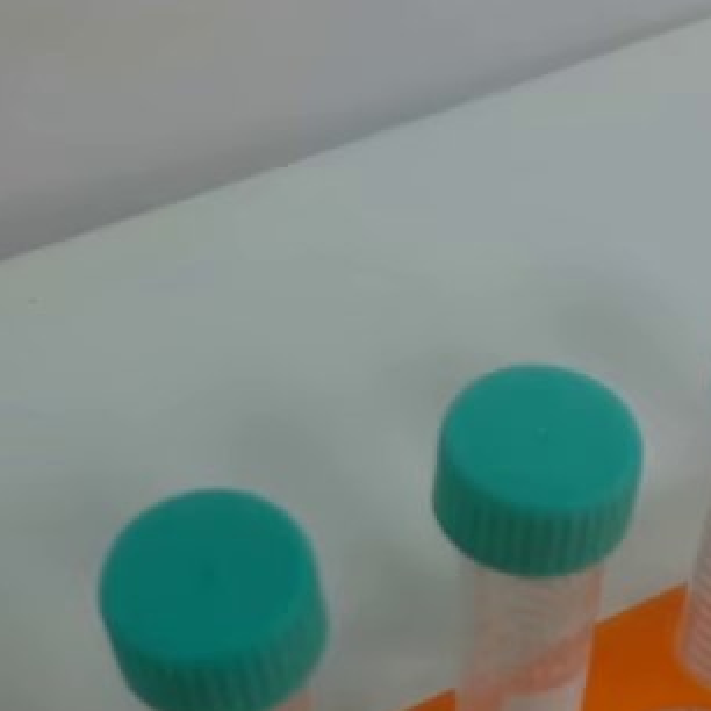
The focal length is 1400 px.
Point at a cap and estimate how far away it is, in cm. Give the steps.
Pixel: (210, 584)
Opposite edges: (112, 640), (317, 571)
Size in the image = √((317 − 112)² + (640 − 571)²) = 216 px
Real size ≈ 1.9 cm
Distance = focal length × real size / size in the image = 1400 × 1.9 / 216 = 12.3 cm
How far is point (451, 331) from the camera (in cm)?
32.3
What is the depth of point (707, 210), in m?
0.347
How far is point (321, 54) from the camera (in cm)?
34.8
